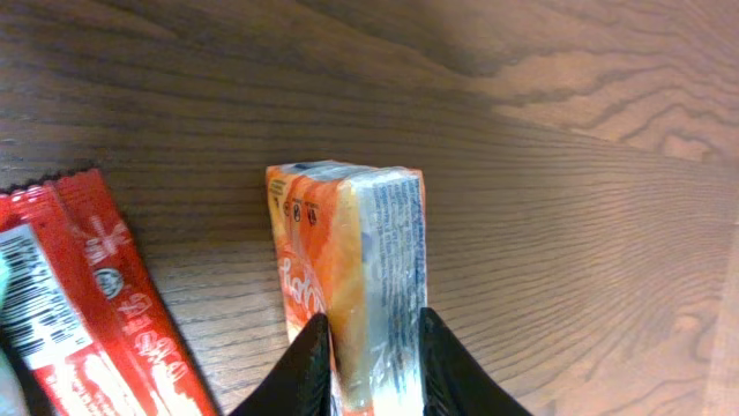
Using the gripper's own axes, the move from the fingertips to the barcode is 75 millimetres left, 7 millimetres up and 5 millimetres back.
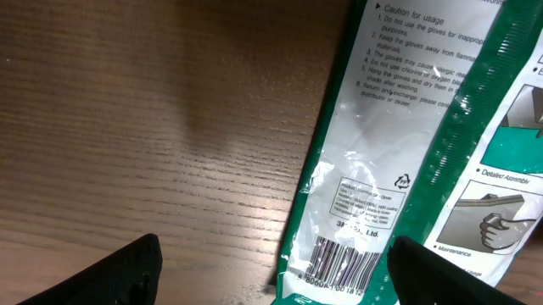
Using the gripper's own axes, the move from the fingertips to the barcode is 39 millimetres right, 51 millimetres down and 38 millimetres forward.
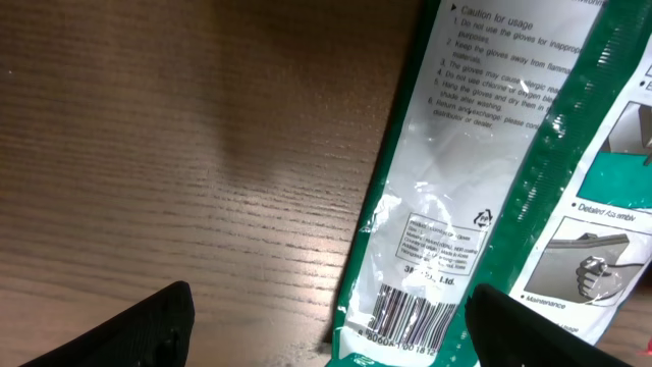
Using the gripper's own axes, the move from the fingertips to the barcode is 39 millimetres right, 51 millimetres down and 38 millimetres forward.
